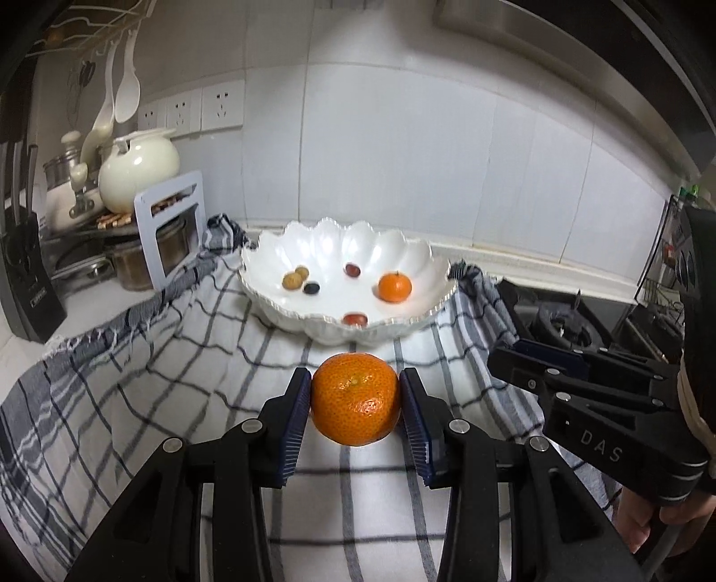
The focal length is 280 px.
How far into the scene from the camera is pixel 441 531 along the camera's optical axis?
0.485ft

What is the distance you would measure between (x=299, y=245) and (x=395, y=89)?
0.310m

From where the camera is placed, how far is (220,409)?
217 millimetres

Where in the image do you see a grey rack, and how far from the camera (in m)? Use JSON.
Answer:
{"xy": [172, 233], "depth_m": 0.363}

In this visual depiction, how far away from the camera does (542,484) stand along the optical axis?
4.6 centimetres

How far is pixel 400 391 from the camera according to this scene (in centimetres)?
11.5

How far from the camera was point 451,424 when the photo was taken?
0.076m

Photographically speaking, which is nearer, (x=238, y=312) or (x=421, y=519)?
(x=421, y=519)

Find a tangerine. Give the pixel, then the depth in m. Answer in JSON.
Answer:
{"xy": [356, 399], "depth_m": 0.105}

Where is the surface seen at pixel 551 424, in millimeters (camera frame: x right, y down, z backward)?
(71, 44, -74)

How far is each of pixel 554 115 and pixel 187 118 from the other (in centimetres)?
69.3

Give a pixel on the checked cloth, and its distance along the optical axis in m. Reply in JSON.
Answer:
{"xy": [179, 394], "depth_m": 0.227}

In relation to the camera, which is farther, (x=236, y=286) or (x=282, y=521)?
(x=236, y=286)

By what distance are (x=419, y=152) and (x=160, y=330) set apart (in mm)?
478

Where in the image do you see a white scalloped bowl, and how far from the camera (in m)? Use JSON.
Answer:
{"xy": [287, 251], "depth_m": 0.414}

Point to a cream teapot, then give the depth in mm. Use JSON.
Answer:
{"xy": [137, 173], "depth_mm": 277}

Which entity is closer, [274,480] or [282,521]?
[274,480]

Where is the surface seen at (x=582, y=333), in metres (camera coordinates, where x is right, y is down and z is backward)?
(0.326, 0.042, -0.292)

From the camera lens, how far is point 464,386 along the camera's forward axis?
271mm

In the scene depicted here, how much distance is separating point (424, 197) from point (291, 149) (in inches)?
9.79

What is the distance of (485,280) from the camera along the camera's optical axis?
40.8 cm

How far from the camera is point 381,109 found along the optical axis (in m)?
0.368
